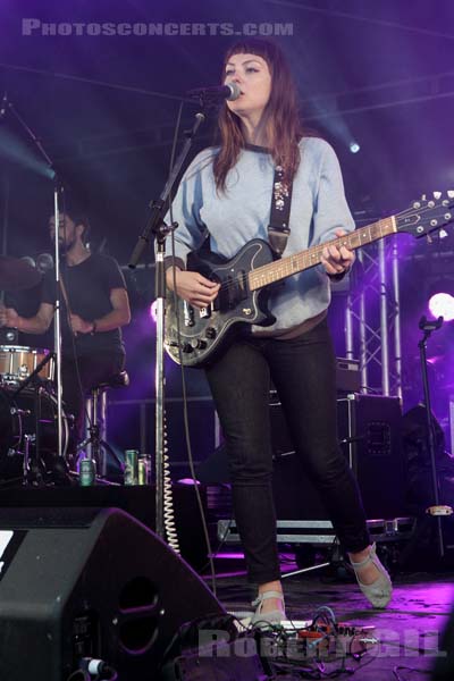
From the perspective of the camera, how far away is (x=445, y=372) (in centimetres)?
780

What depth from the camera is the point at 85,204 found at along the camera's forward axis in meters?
10.2

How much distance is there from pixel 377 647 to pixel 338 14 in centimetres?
594

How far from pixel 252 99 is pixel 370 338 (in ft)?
20.7

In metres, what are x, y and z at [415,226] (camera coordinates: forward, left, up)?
(2.96, -0.67, 0.41)

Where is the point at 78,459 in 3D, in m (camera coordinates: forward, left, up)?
(6.70, 1.19, -0.95)

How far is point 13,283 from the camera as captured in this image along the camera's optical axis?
19.9 feet

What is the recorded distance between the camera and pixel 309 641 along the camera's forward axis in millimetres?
2273

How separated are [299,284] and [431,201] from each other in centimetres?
56

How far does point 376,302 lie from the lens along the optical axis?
9.94 meters

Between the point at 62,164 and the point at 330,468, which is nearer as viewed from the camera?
the point at 330,468

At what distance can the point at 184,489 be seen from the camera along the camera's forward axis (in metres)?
4.62

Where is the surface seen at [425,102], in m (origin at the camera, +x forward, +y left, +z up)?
(8.16, -1.94, 2.33)

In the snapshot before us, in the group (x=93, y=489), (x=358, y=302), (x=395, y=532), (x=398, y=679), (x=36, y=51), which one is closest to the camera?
(x=398, y=679)

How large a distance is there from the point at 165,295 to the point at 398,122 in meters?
6.37

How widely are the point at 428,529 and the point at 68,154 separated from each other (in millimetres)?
6488

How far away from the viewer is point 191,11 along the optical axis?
7086 millimetres

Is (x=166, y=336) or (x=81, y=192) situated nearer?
(x=166, y=336)

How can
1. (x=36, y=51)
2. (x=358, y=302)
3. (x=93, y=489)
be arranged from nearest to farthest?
(x=93, y=489) < (x=36, y=51) < (x=358, y=302)

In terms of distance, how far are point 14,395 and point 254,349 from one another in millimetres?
2936

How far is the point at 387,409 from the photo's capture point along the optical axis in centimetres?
497

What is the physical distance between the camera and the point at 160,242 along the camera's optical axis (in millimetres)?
2982

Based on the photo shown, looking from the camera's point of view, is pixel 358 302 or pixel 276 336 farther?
pixel 358 302
